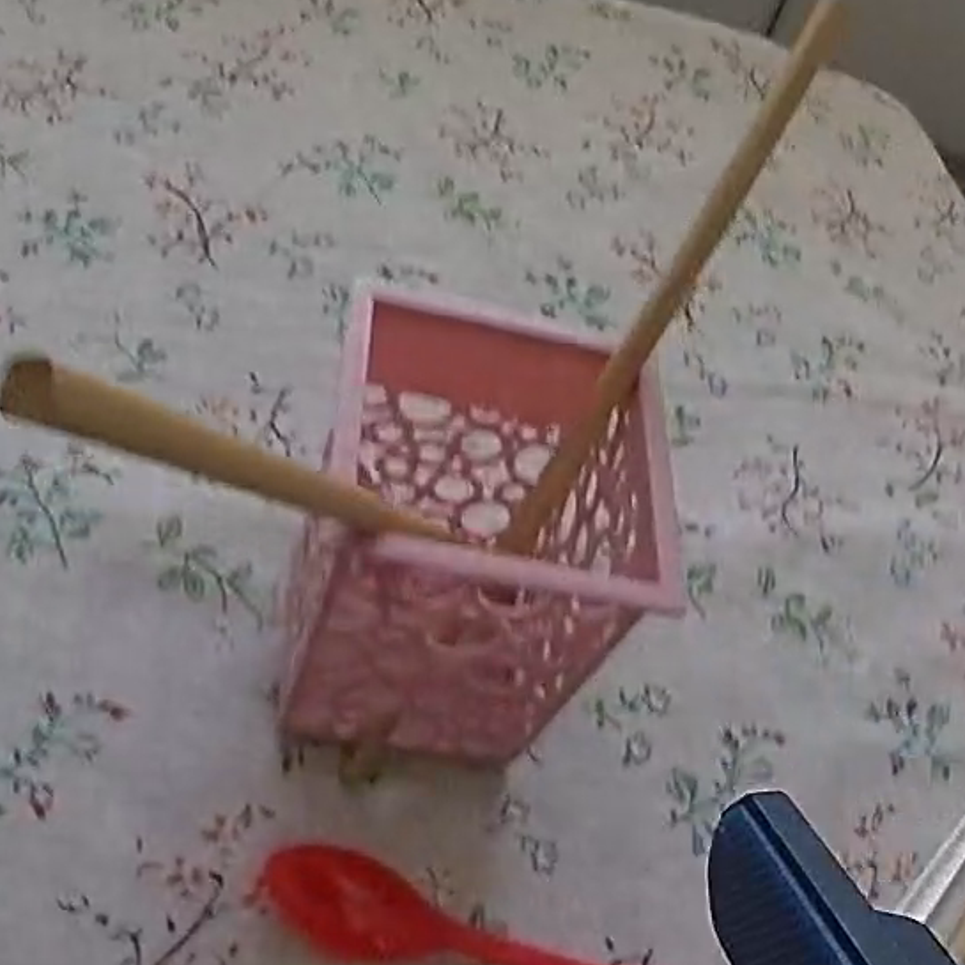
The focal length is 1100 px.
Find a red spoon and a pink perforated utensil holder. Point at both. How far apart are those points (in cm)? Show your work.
Red spoon: at (346, 902), depth ≈ 26.4 cm
Pink perforated utensil holder: at (455, 654), depth ≈ 25.3 cm
Difference in the image plane ≈ 7.0 cm
Depth difference = 26.4 - 25.3 = 1.1 cm
Total distance = sqrt(difference in the image plane^2 + depth difference^2) = sqrt(7.0^2 + 1.1^2) = 7.1 cm
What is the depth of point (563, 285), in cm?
43.7
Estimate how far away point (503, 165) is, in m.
0.478
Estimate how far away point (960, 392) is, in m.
0.452
